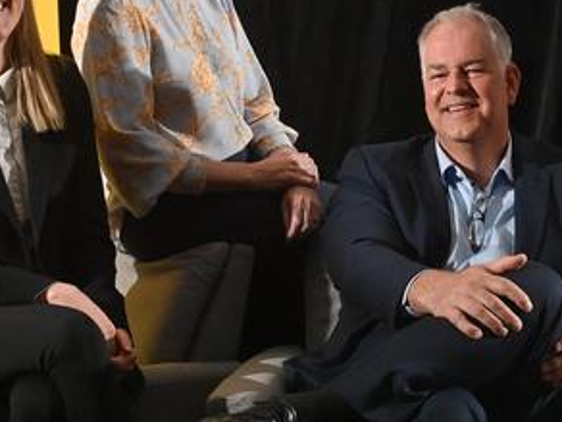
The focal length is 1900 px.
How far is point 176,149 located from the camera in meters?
4.10

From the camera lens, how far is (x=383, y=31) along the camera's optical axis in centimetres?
499

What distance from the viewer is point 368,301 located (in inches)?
143

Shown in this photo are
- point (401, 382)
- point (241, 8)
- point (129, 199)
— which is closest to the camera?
point (401, 382)

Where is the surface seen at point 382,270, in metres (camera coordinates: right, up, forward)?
(0.19, -0.11, 3.60)

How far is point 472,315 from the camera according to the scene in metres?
3.38

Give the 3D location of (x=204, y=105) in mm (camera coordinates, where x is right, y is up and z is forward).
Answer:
(-169, 236, 4231)

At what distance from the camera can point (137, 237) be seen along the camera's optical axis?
4151 millimetres

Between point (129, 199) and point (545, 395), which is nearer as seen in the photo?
point (545, 395)

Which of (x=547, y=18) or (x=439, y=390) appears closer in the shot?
(x=439, y=390)

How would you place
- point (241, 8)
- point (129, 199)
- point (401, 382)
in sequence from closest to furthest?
point (401, 382)
point (129, 199)
point (241, 8)

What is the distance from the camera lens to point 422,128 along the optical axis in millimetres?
5141

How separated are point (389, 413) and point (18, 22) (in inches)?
41.6

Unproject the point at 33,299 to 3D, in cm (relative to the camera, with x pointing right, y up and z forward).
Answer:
(-46, -16, 354)

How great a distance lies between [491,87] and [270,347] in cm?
76

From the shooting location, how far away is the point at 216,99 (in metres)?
4.25

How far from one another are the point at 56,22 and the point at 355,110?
88cm

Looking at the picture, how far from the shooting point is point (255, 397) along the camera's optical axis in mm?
3529

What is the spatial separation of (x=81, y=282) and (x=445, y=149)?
30.6 inches

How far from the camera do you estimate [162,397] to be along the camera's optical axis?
3.80 metres

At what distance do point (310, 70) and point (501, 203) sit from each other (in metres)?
1.30

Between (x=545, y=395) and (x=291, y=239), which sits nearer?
(x=545, y=395)

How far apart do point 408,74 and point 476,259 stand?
1.40 metres
